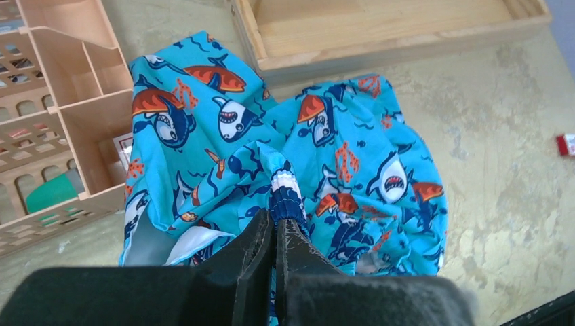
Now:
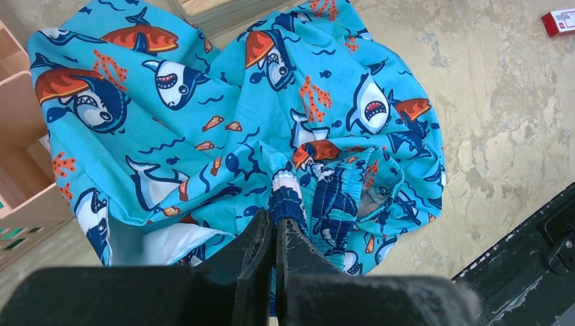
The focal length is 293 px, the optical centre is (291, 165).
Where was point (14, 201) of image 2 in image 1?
[91, 187]
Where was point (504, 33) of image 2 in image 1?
[520, 143]
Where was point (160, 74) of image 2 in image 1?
[224, 110]
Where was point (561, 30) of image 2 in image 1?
[571, 152]
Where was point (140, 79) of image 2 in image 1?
[206, 109]
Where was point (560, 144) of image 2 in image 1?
[556, 255]
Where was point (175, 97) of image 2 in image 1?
[231, 132]
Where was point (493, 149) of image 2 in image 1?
[493, 244]
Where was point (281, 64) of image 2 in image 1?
[326, 126]
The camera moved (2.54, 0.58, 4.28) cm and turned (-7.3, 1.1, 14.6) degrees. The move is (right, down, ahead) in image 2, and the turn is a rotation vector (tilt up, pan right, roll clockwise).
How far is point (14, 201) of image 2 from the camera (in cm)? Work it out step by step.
Match in image 1: (91, 187)
Lens distortion: small
Corrected for the turn = (91, 187) rotated by (7.3, -1.1, -14.6) degrees = (93, 201)
Parallax in x = 93 − 14 = 79 px
Pixels from centre = 93 − 291 = -198 px
Depth = (focal length × move right − pixels from centre × move ahead) ÷ parallax = (293 × 2.54 − (-198) × 4.28) ÷ 79 = (744.22 − (-847.44)) ÷ 79 = 1591.66 ÷ 79 = 20.1 cm
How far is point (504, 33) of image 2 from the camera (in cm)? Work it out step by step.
Match in image 1: (520, 143)
Lens distortion: small
Corrected for the turn = (520, 143) rotated by (7.3, -1.1, -14.6) degrees = (500, 48)
Parallax in y = 48 − 33 = 15 px
Pixels from centre = 48 − 165 = -117 px
Depth = (focal length × move down − pixels from centre × move ahead) ÷ parallax = (293 × 0.58 − (-117) × 4.28) ÷ 15 = (169.94 − (-500.76)) ÷ 15 = 670.7 ÷ 15 = 44.7 cm
